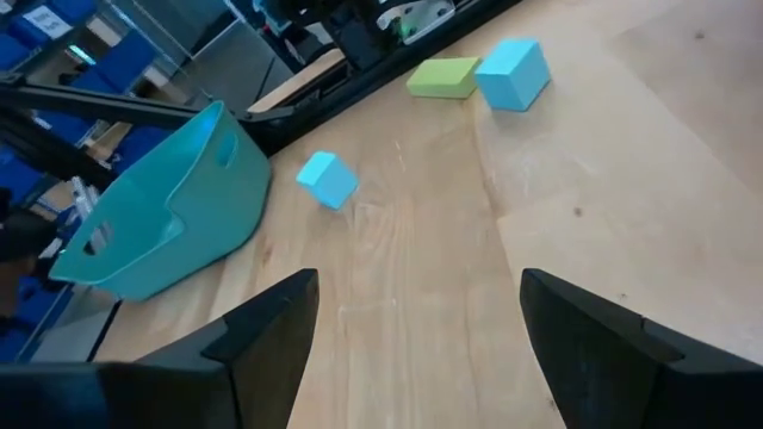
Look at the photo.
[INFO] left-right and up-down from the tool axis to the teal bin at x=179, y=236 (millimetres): 176 to the left and 70 down
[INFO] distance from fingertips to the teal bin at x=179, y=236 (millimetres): 269
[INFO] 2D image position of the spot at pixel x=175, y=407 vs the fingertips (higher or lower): lower
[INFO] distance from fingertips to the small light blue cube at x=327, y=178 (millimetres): 183
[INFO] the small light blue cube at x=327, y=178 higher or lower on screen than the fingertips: higher
